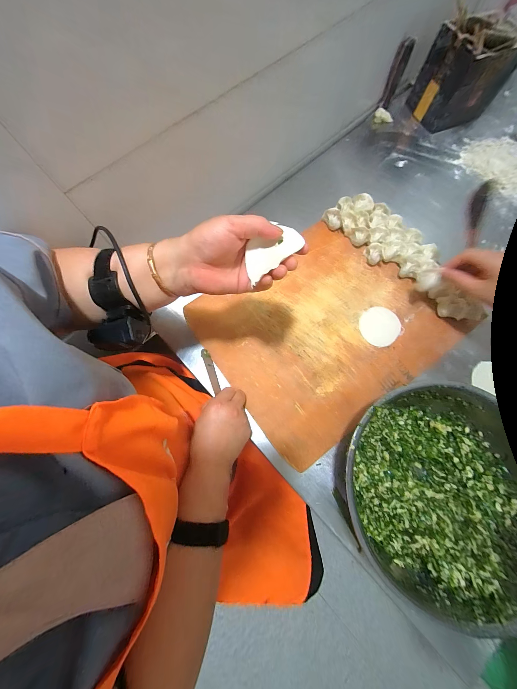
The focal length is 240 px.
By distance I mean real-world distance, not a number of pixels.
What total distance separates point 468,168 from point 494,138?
4.82 inches

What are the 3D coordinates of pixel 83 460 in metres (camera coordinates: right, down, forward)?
(-0.122, 0.081, 0.167)

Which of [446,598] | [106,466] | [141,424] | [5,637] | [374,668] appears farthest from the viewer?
[374,668]

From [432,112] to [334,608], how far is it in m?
1.562

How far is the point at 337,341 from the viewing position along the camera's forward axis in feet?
1.466

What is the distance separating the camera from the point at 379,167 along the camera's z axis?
0.575 meters

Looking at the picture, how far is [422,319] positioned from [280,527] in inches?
20.45

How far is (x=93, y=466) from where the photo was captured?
0.170 meters

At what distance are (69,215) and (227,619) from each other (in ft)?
4.518

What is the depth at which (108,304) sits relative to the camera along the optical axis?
0.282 m

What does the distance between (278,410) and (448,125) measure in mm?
800

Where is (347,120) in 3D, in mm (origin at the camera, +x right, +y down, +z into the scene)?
(212, -534, 573)

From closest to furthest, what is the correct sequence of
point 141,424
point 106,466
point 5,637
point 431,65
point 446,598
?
point 5,637, point 106,466, point 141,424, point 446,598, point 431,65

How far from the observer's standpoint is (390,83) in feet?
1.880

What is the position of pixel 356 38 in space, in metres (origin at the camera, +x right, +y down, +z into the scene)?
(0.176, -0.552, 0.433)

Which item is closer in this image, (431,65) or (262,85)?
(262,85)

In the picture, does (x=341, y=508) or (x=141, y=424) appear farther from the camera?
(x=341, y=508)

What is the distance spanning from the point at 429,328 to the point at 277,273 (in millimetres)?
365

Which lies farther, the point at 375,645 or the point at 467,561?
the point at 375,645

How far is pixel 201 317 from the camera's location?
45.8 centimetres

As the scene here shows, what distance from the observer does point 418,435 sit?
38.4cm

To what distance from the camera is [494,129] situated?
0.596 m

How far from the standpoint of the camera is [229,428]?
0.343 meters
